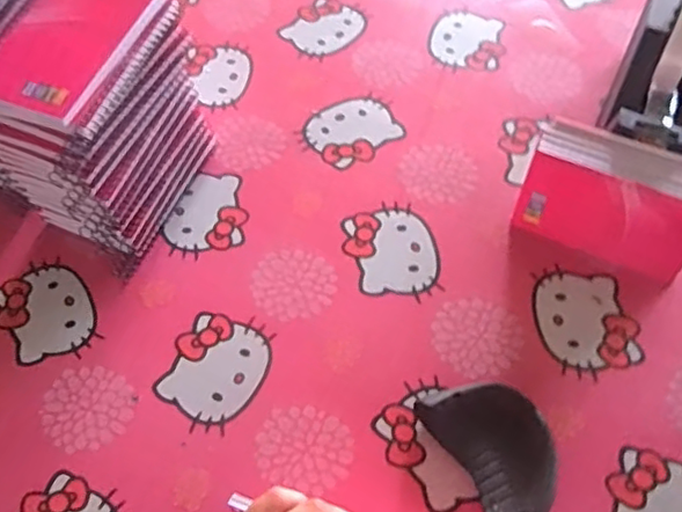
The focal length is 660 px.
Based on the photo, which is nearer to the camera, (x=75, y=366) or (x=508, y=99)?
(x=75, y=366)

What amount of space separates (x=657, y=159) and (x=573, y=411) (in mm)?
189

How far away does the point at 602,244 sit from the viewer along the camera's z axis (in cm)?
51.6

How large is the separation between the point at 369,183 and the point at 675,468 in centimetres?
31.1

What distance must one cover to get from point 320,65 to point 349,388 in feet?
1.078

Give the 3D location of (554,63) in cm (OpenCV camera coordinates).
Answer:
(20.5, -18.5, 64.1)

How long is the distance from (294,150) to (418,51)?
0.548 ft

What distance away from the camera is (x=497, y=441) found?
0.435 metres

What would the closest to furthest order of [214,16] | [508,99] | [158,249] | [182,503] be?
[182,503]
[158,249]
[508,99]
[214,16]

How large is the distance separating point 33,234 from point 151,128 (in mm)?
145

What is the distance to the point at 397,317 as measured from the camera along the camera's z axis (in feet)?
1.669

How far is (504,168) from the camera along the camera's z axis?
576 millimetres

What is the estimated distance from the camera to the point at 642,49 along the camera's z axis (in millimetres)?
521

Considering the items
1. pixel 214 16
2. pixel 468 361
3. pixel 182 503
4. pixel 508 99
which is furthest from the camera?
pixel 214 16

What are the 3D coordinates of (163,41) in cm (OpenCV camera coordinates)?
(-12.8, -15.6, 48.0)

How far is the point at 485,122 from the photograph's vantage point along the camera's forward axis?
605 millimetres

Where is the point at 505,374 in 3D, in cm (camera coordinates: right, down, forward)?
(12.0, 8.6, 48.3)

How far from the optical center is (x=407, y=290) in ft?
1.705

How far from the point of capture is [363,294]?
0.519 meters

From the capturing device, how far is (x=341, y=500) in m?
0.442

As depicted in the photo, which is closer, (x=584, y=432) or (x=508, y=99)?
(x=584, y=432)

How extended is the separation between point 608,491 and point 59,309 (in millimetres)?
421
